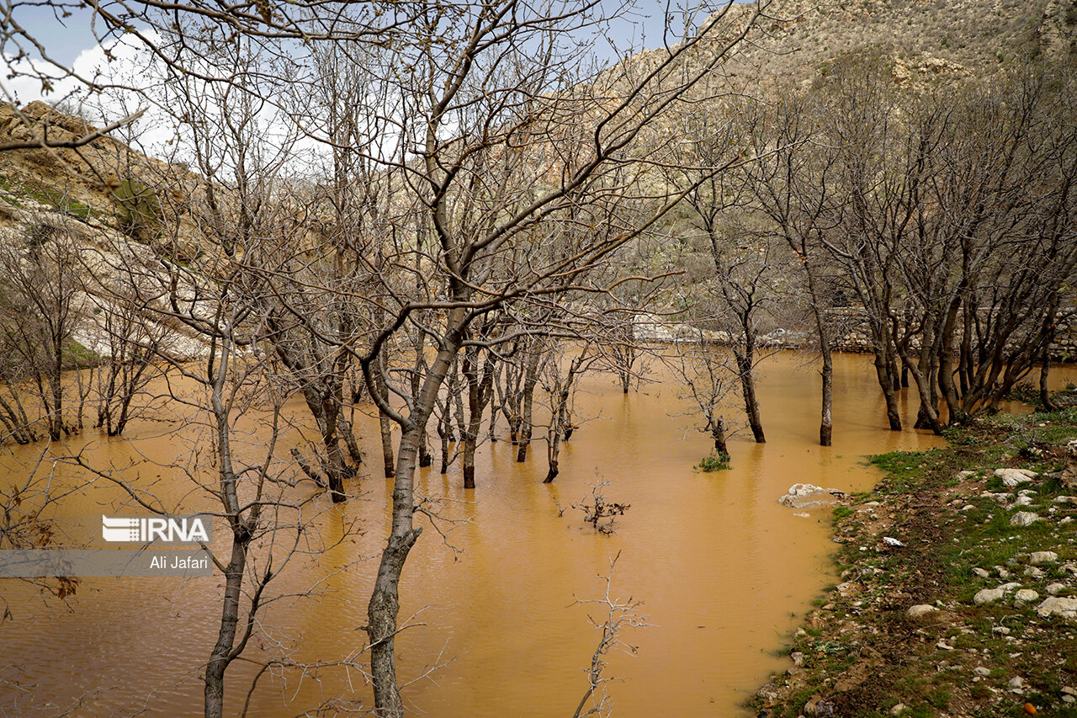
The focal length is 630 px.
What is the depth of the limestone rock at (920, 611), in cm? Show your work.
Opposite edges: (905, 613), (938, 609)
True size ≈ 29.3 cm
Size in the image = √((938 − 905)² + (613 − 609)²) = 33 px
Depth = focal length × true size ÷ size in the image = 630 × 29.3 ÷ 33 = 559.4 cm
